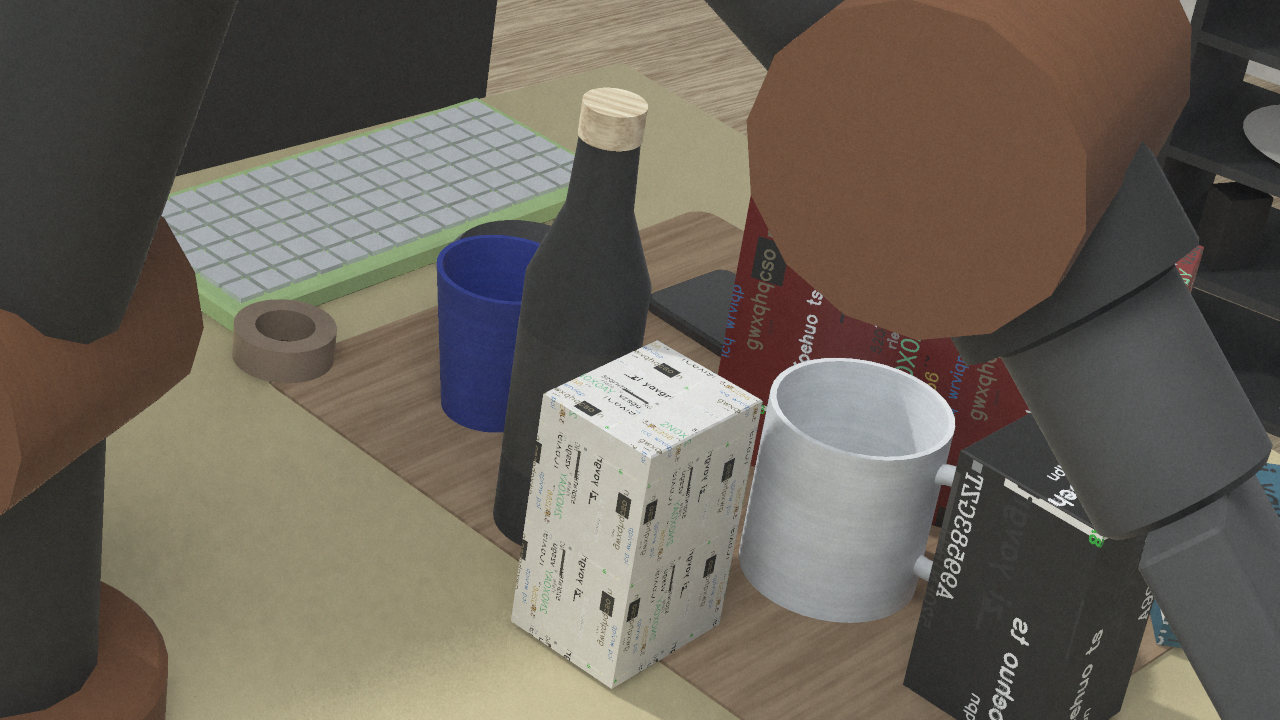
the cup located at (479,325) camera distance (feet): 4.2
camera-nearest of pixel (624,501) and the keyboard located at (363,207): pixel (624,501)
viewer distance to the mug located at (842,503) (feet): 3.9
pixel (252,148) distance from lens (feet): 5.8
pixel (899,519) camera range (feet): 4.0
